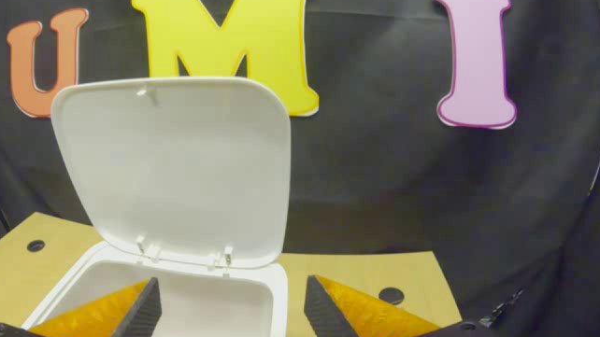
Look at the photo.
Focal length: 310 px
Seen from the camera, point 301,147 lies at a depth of 53.1 cm.
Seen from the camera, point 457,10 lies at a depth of 39.5 cm.
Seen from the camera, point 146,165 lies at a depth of 20.3 cm.
